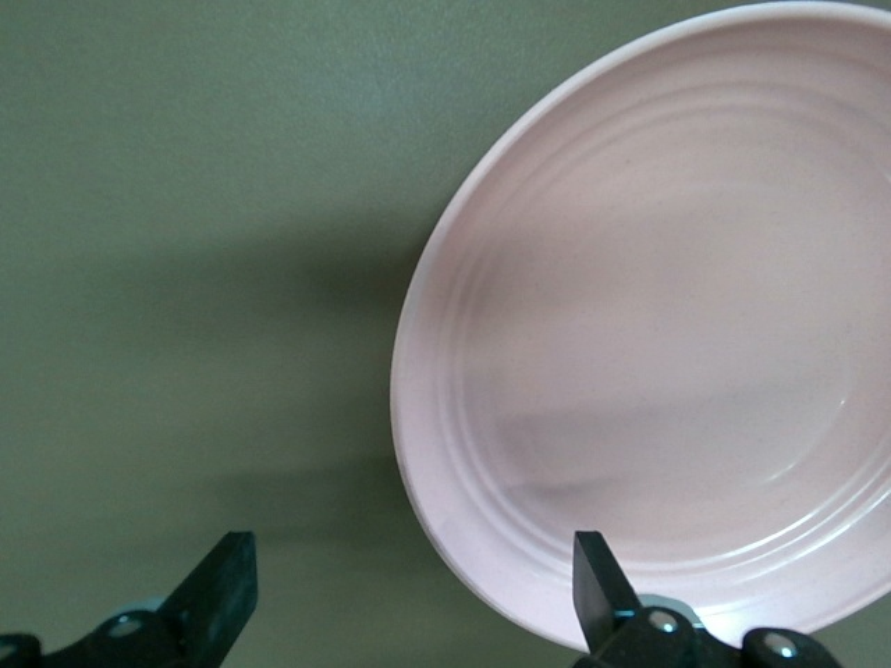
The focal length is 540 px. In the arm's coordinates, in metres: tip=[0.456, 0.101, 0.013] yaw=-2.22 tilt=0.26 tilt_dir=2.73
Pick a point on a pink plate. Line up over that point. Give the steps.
Pink plate: at (645, 337)
Spot straight below the gripper: (415, 503)
Gap right in the image: about 0.073 m
Gap up in the image: about 0.057 m
Image right, in the arm's axes = (cos(yaw), sin(yaw)) = (cos(-2.22), sin(-2.22)) = (-0.605, -0.797)
Image up, in the arm's axes = (-sin(yaw), cos(yaw)) = (0.797, -0.605)
Move = gap right * image right + gap up * image up = 0.073 * (-0.605, -0.797) + 0.057 * (0.797, -0.605) = (0.001, -0.093) m
Target = tip + move = (0.456, 0.101) + (0.001, -0.093) = (0.457, 0.008) m
Length of the move = sqrt(0.001^2 + (-0.093)^2) = 0.093 m
Lined up to begin with (within 0.02 m)? 0.093 >= 0.02, so no
